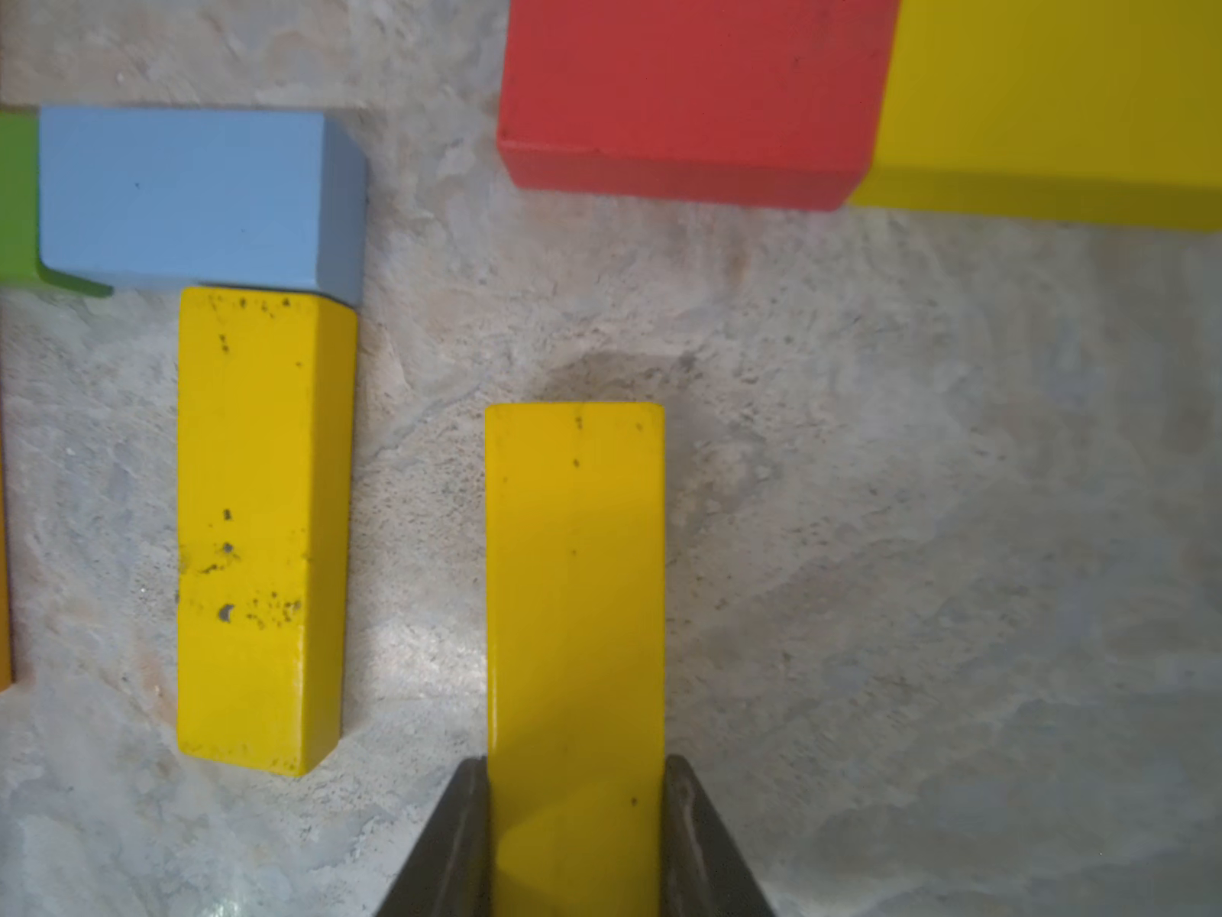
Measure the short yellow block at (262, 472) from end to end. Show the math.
Physical span: about 8.9 cm
Edge pixels: (250, 766), (270, 293)
Apparent span = sqrt((270 - 250)^2 + (766 - 293)^2) = 473 px
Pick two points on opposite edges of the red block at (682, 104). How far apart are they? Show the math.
Physical span: about 6.1 cm
Edge pixels: (500, 104), (880, 104)
Apparent span = 880 - 500 = 380 px
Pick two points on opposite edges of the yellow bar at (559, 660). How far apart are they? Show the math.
Physical span: about 2.8 cm
Edge pixels: (488, 660), (663, 660)
Apparent span = 663 - 488 = 175 px
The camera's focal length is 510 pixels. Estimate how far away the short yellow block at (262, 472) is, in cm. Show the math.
Distance = focal length * physical span / apparent span = 510 * 8.9 / 473 = 9.6 cm
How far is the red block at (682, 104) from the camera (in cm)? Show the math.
Distance = focal length * physical span / apparent span = 510 * 6.1 / 380 = 8.2 cm
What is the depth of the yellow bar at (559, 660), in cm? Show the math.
Distance = focal length * physical span / apparent span = 510 * 2.8 / 175 = 8.2 cm
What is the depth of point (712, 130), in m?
0.08
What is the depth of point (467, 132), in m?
0.10
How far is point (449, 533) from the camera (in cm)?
11.1
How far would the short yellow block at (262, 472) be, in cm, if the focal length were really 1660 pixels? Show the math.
Distance = focal length * physical span / apparent span = 1660 * 8.9 / 473 = 31.2 cm
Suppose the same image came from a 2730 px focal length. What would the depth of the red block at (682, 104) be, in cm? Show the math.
Distance = focal length * physical span / apparent span = 2730 * 6.1 / 380 = 43.8 cm
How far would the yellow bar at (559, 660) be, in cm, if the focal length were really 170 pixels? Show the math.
Distance = focal length * physical span / apparent span = 170 * 2.8 / 175 = 2.7 cm
